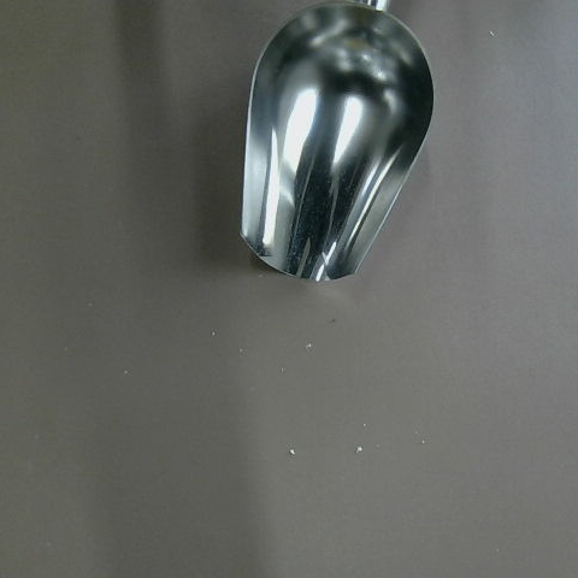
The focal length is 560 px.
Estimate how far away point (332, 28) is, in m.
0.295
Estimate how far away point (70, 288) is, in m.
0.321
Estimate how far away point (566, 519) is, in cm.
33.5
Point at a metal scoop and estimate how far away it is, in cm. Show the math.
Position in the image: (341, 108)
Edge pixels: (247, 130), (420, 147)
Size in the image = √((420 - 247)² + (147 - 130)²) = 174 px
Actual size ≈ 9.3 cm
Depth = focal length · actual size / size in the image = 560 · 9.3 / 174 = 29.9 cm
